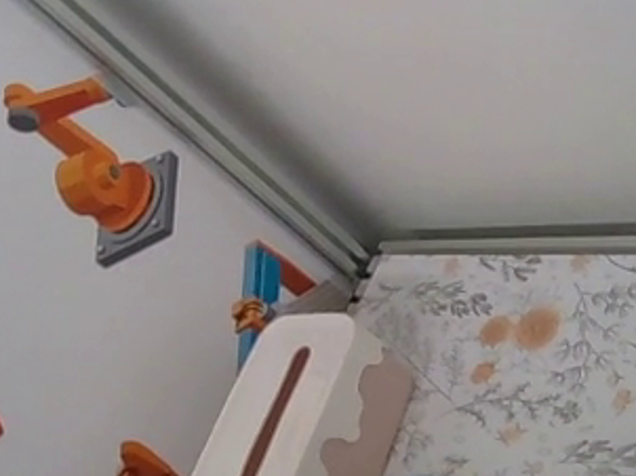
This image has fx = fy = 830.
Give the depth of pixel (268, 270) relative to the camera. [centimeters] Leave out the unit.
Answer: 86.0
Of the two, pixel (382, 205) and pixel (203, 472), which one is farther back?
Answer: pixel (382, 205)
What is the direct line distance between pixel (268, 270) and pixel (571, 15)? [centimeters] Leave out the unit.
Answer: 44.2
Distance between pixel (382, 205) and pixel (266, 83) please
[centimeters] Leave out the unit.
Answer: 18.1
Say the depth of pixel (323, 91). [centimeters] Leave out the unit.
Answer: 73.6
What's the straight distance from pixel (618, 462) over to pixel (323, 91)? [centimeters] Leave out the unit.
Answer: 39.6
